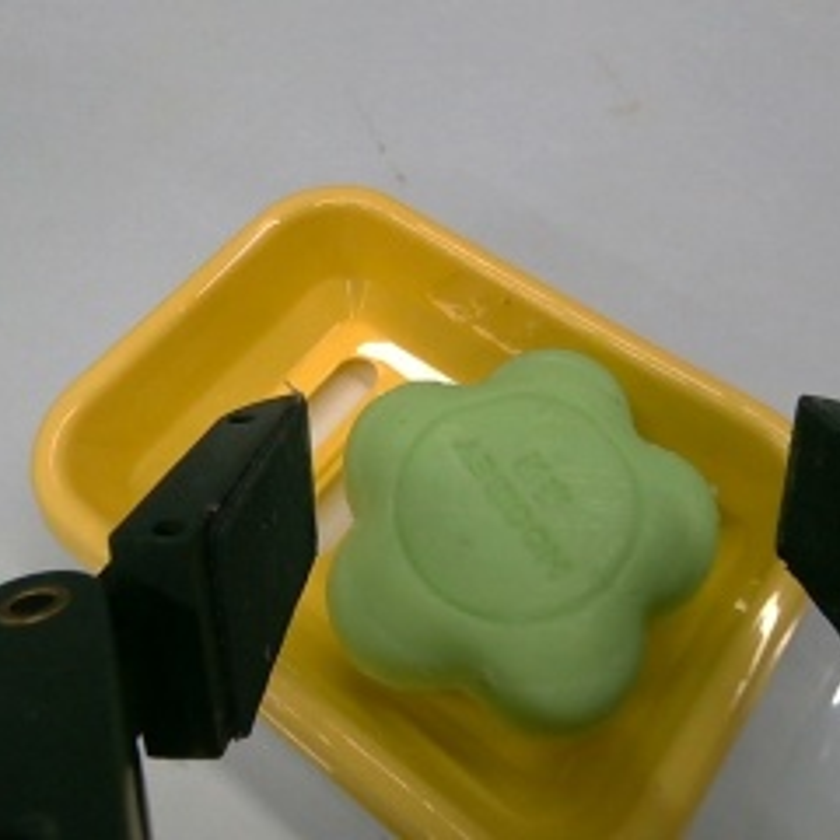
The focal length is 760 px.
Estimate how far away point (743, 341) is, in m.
0.185
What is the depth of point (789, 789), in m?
0.139
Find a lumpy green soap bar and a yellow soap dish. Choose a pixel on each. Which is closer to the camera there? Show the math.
Lumpy green soap bar: at (537, 523), depth: about 11.7 cm
Yellow soap dish: at (344, 306), depth: about 17.7 cm
Depths: 11.7 < 17.7
Answer: lumpy green soap bar
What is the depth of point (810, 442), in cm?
9.3
